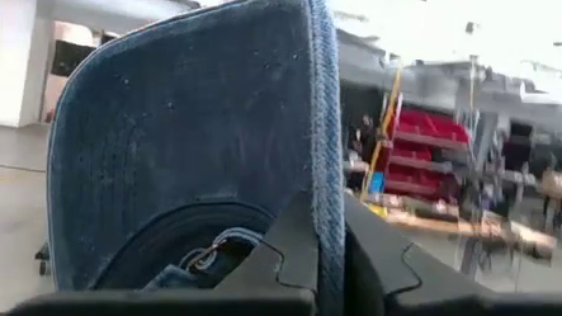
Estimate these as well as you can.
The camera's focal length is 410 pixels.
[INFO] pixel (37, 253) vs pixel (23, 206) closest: Pixel (37, 253).
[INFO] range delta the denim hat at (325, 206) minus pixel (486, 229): -2.56 m.
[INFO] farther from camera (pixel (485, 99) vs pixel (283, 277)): Pixel (485, 99).
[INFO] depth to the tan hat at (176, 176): Not visible.
